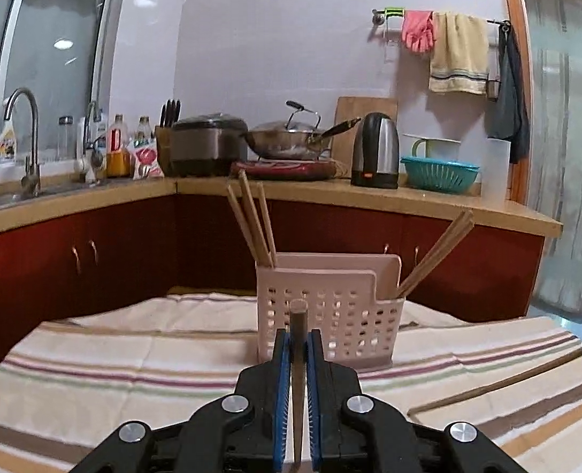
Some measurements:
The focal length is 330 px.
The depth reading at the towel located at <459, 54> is 0.989m.
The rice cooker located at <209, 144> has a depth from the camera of 1.137m.
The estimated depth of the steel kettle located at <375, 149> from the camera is 0.913m.
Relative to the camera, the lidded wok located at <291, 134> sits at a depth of 1.056m.
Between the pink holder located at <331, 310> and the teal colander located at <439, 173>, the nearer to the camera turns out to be the pink holder.
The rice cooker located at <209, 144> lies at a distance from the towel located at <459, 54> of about 1.002m.
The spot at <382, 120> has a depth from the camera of 0.902m.
